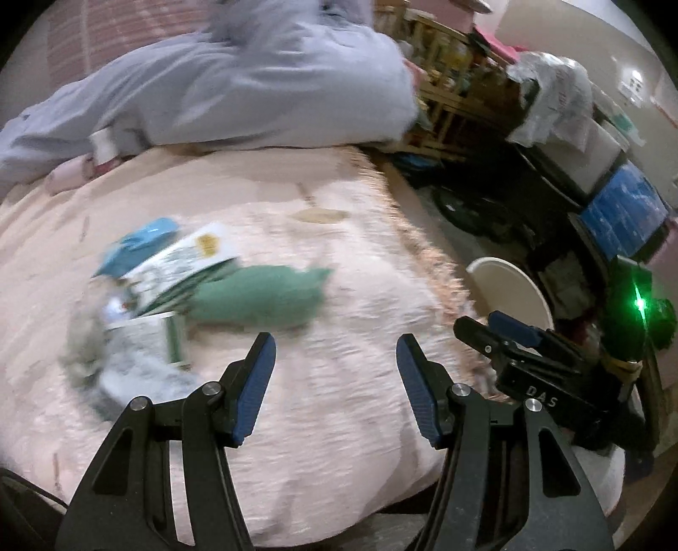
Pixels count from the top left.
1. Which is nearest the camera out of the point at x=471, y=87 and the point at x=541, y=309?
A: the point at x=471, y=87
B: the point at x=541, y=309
B
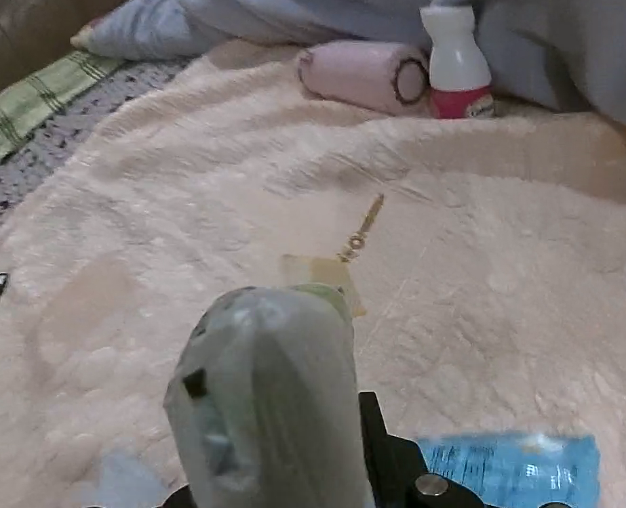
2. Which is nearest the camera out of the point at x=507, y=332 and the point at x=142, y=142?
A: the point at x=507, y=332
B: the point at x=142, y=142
A
